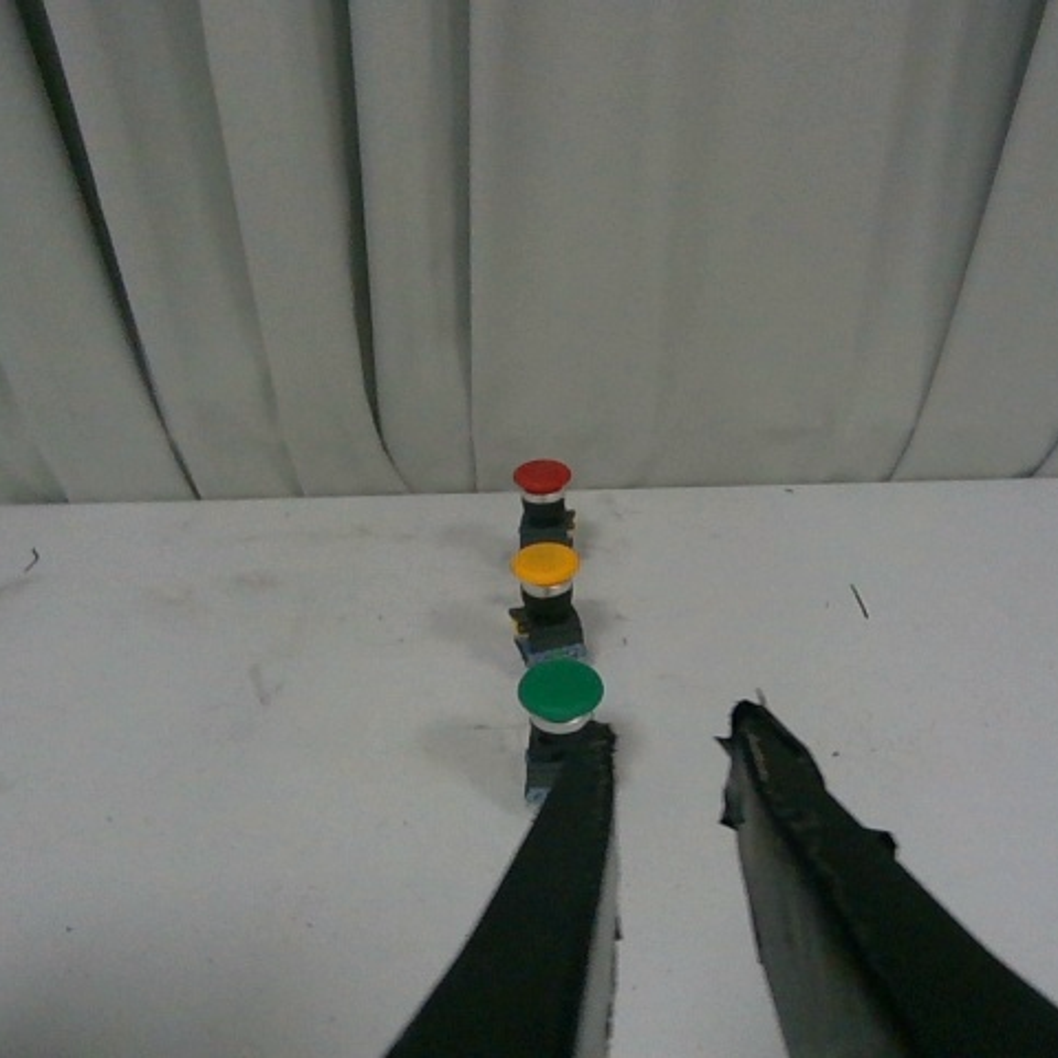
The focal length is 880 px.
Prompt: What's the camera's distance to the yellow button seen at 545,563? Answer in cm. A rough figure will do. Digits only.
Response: 48

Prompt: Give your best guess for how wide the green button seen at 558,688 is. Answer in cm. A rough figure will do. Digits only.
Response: 4

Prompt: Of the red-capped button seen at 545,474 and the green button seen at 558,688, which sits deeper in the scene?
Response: red-capped button

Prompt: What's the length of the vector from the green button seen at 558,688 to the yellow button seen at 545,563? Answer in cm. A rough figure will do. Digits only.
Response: 11

